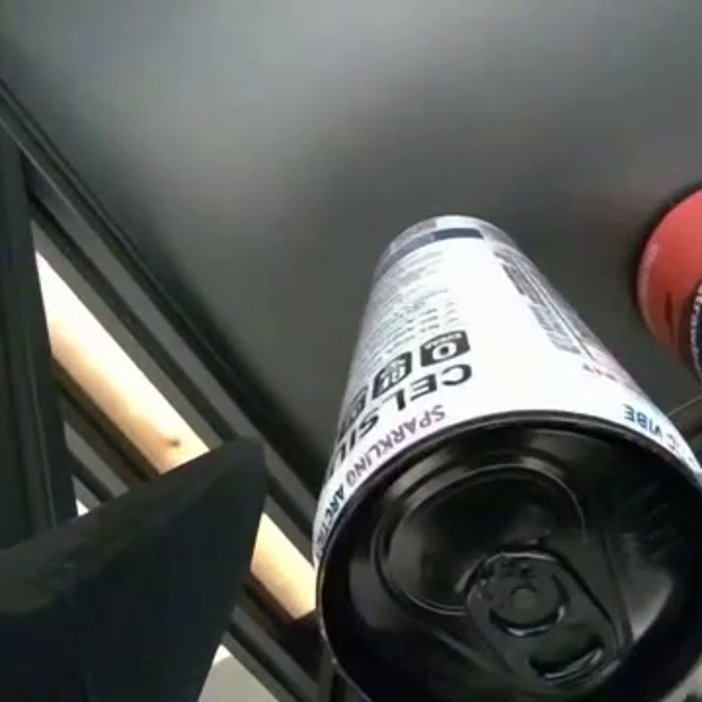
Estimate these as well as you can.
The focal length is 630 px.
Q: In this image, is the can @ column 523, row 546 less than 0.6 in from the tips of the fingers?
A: No.
